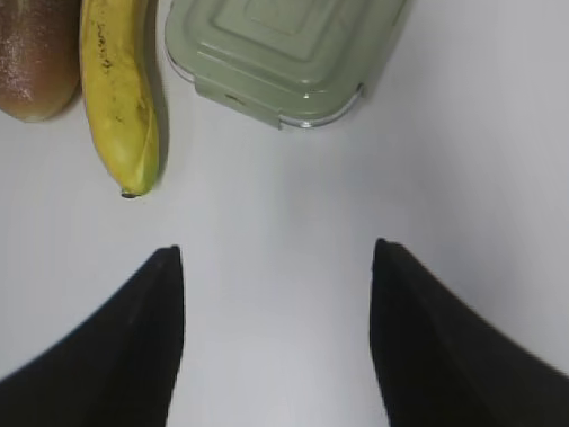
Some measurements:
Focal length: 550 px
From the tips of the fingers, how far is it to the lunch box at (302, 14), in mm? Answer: 169 mm.
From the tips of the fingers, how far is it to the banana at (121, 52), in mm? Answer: 209 mm.
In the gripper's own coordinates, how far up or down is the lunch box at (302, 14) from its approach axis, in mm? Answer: Up by 32 mm.
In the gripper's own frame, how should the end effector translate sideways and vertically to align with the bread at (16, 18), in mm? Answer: Left by 126 mm, up by 26 mm.
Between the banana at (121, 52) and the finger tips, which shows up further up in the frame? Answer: The banana at (121, 52).
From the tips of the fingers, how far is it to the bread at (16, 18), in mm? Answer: 229 mm.
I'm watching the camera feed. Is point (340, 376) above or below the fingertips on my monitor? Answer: Below.
